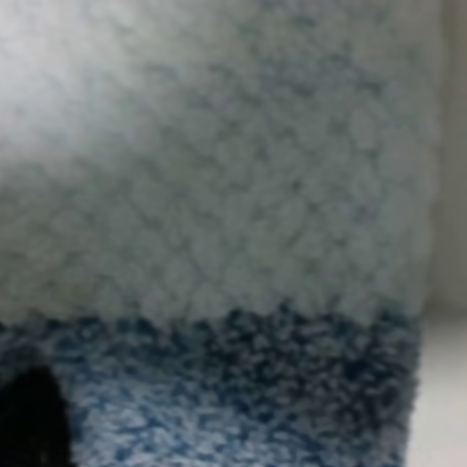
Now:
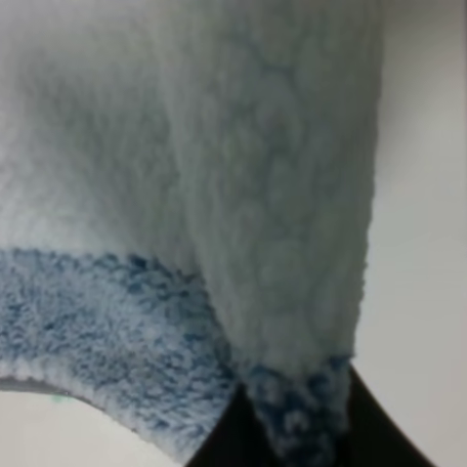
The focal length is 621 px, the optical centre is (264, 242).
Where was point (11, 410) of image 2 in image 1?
out of view
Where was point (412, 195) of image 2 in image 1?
out of view
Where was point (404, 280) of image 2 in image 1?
out of view
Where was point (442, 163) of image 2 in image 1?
out of view
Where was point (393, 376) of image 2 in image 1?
out of view
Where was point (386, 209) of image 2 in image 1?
out of view
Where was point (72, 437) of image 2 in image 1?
out of view
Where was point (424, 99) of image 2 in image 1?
out of view
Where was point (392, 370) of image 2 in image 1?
out of view
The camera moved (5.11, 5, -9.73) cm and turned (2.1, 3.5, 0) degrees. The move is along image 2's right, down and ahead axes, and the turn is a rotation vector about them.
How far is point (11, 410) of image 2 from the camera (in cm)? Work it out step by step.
In image 1: out of view, so can't triangulate
Estimated depth ≈ 23.2 cm
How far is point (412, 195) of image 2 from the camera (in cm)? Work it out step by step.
In image 1: out of view, so can't triangulate
Estimated depth ≈ 22.0 cm
